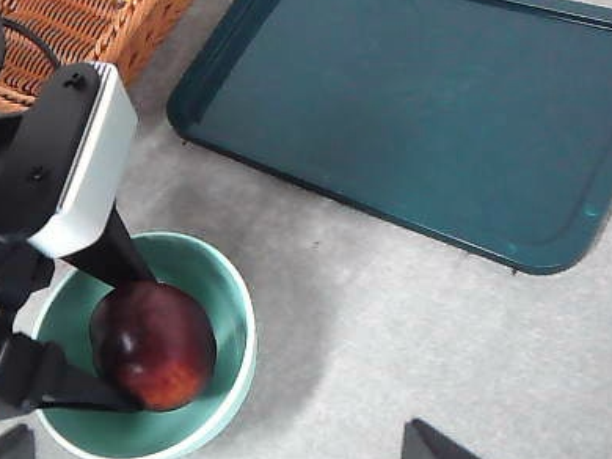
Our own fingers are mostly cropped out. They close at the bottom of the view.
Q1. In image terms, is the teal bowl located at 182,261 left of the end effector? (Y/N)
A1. Y

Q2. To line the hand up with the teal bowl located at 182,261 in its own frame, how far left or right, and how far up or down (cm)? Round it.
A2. left 2, then down 5

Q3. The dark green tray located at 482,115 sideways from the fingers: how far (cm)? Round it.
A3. right 15

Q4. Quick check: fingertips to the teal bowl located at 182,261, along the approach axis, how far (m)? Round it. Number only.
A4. 0.24

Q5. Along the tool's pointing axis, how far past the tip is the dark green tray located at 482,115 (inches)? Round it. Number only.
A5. 12

